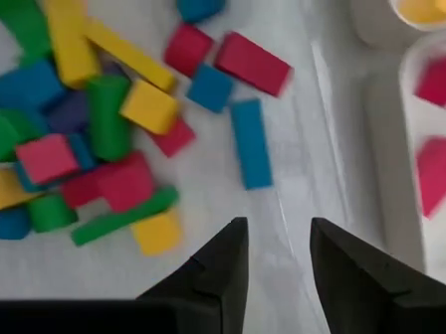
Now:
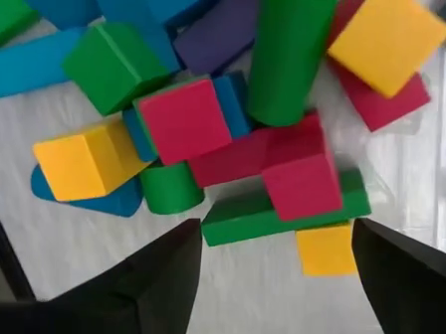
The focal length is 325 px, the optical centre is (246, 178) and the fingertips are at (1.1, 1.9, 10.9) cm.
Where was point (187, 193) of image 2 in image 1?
[62, 214]
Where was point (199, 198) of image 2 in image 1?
[73, 218]
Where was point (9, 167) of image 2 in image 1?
out of view
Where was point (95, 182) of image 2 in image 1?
out of view
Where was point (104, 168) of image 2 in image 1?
out of view
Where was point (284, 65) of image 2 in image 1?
[103, 123]
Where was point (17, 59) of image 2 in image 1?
out of view
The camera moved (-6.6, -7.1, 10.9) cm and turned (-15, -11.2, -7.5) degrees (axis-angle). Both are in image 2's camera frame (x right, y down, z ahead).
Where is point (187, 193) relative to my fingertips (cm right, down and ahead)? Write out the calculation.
Match in image 1: (62, 214)
Lens distortion: small
With the camera's turn undone = (62, 214) rotated by (15, 11.2, 7.5) degrees = (139, 110)
Disparity in y = 110 - 193 = -83 px
Pixels from centre = 110 - 178 = -68 px
Depth = (focal length * move down - pixels from centre * move ahead) / disparity = (325 * (-7.1) - (-68) * 10.9) / (-83) = (-2307.5 - (-741.2)) / (-83) = -1566.3 / (-83) = 18.9 cm
Right of the camera = (x - centre x) * depth / focal length = (187 - 246) * 18.9 / 325 = -3.4 cm
Down from the camera = (y - centre y) * depth / focal length = (193 - 178) * 18.9 / 325 = 0.9 cm
From the fingertips = (right, down, depth) - fingertips = (-3.4, 0.9, 18.9) - (1.1, 1.9, 10.9) = (-4.5, -1.0, 8.0) cm
Would the fingertips close on that exact spot? no
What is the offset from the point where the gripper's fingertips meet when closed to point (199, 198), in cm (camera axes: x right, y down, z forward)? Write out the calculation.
Match in image 1: (73, 218)
Lens distortion: small
With the camera's turn undone = (73, 218) rotated by (15, 11.2, 7.5) degrees = (148, 115)
Disparity in y = 115 - 198 = -83 px
Pixels from centre = 115 - 178 = -63 px
Depth = (focal length * move down - pixels from centre * move ahead) / disparity = (325 * (-7.1) - (-63) * 10.9) / (-83) = (-2307.5 - (-686.7)) / (-83) = -1620.8 / (-83) = 19.5 cm
Right of the camera = (x - centre x) * depth / focal length = (199 - 246) * 19.5 / 325 = -2.8 cm
Down from the camera = (y - centre y) * depth / focal length = (198 - 178) * 19.5 / 325 = 1.2 cm
From the fingertips = (right, down, depth) - fingertips = (-2.8, 1.2, 19.5) - (1.1, 1.9, 10.9) = (-3.9, -0.7, 8.6) cm
Would the fingertips close on that exact spot? no
